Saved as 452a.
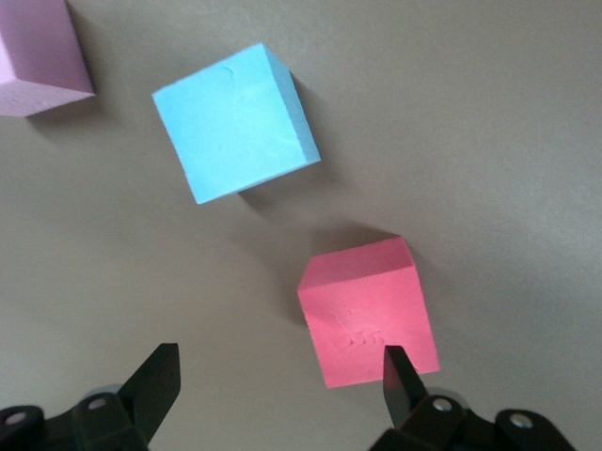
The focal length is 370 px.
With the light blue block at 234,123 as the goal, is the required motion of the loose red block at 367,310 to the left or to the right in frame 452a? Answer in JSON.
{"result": "left"}
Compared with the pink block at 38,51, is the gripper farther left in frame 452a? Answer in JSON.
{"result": false}
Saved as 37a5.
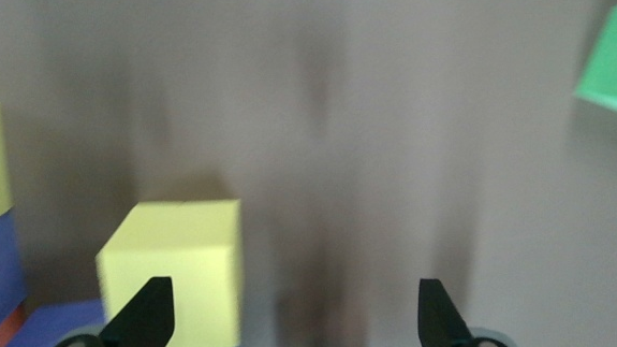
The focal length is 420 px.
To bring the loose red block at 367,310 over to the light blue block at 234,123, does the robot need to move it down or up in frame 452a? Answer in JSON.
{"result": "up"}
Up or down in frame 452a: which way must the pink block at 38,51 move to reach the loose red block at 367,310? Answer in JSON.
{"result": "down"}
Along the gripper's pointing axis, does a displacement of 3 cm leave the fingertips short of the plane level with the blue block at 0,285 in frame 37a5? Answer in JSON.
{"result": true}
